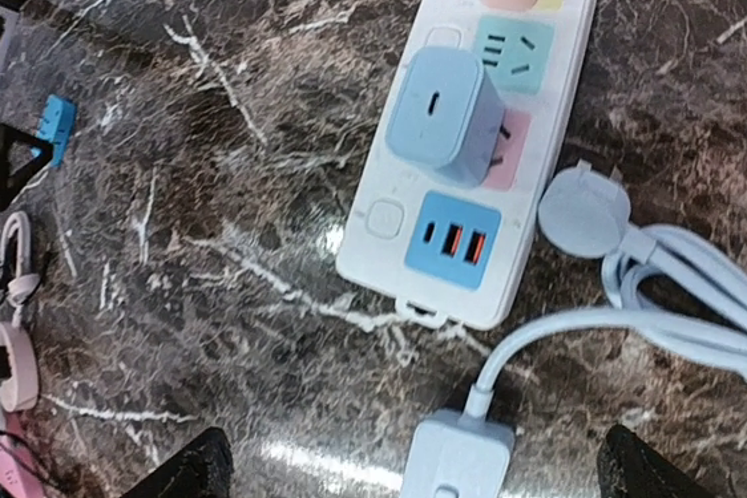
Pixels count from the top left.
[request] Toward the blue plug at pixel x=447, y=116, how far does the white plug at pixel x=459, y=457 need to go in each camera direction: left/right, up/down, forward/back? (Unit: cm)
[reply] 0.9 cm to the left, then 13.6 cm up, then 3.2 cm back
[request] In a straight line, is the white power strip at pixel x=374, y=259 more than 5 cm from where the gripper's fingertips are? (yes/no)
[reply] Yes
